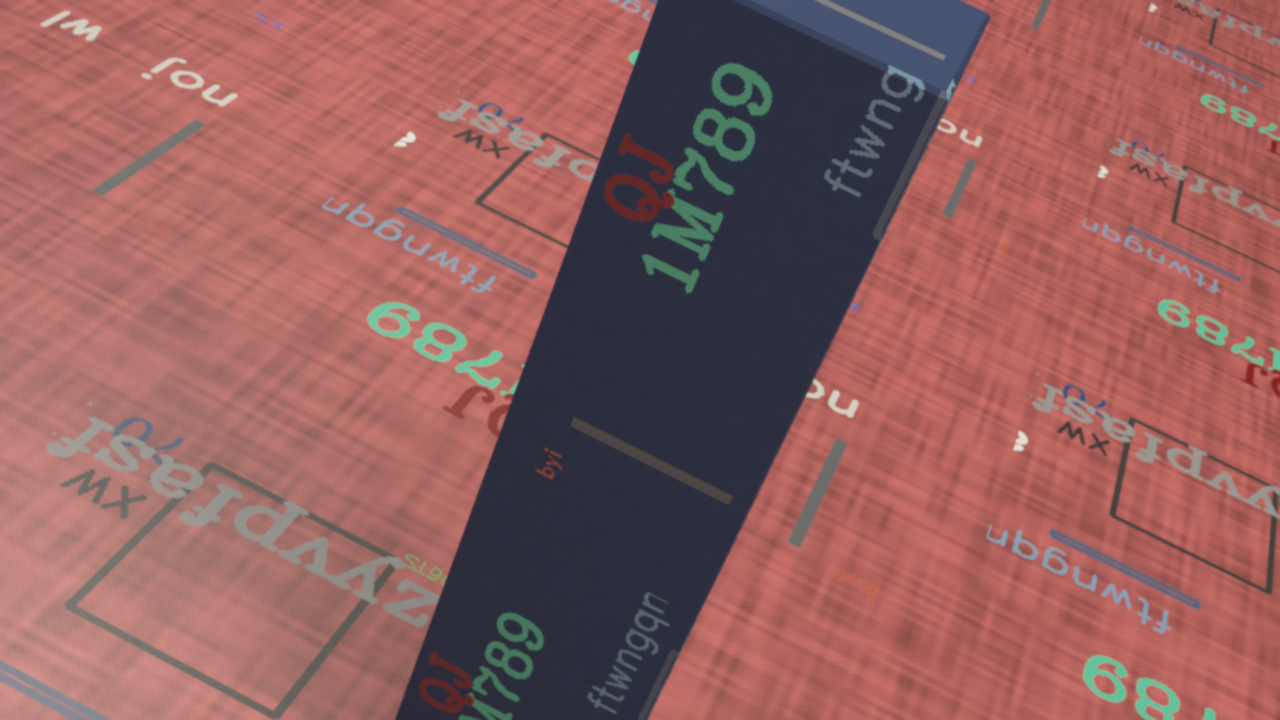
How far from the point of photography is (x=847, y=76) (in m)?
0.256

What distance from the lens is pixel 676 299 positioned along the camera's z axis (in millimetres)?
283

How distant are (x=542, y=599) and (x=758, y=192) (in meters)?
0.094

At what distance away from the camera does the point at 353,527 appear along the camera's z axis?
0.426m

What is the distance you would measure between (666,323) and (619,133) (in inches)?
1.28

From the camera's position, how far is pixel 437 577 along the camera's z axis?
0.422 m

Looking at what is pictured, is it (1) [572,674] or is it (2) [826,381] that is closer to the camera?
(1) [572,674]

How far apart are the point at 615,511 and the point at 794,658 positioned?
0.481 feet

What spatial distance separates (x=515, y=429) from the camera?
12.07 inches

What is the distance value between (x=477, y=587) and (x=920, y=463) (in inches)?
8.89

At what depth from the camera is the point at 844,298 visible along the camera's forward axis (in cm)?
27.3

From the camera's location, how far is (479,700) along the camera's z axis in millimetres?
341

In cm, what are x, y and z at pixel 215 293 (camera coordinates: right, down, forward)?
(-11.4, -1.8, 47.9)

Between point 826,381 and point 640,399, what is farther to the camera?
point 826,381

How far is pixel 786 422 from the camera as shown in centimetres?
28.8

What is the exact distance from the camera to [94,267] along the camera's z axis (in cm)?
47.1

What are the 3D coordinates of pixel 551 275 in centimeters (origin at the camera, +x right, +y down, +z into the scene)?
(-2.7, -2.5, 53.8)

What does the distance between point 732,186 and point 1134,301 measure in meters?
0.410

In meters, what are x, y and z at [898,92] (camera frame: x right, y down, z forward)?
(0.037, -0.038, 0.255)

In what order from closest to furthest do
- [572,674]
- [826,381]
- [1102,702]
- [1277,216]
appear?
[572,674]
[1102,702]
[826,381]
[1277,216]

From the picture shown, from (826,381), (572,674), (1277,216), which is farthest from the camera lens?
(1277,216)

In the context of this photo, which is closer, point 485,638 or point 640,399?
point 640,399

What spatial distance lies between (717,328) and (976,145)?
447 millimetres
